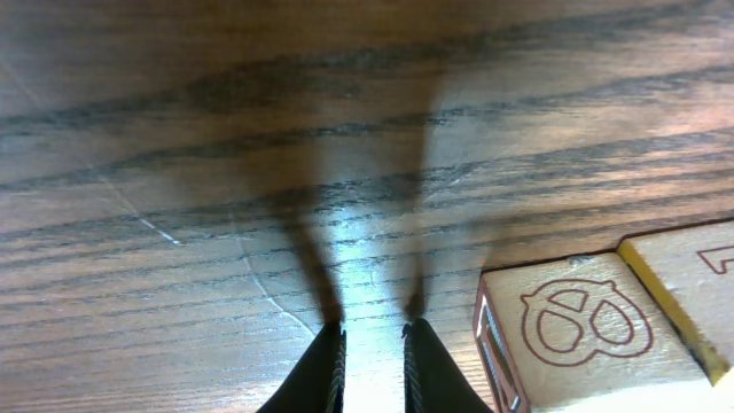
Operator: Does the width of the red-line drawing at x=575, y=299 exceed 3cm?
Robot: no
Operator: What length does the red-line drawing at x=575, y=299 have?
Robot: Around 2.3cm, longest side.
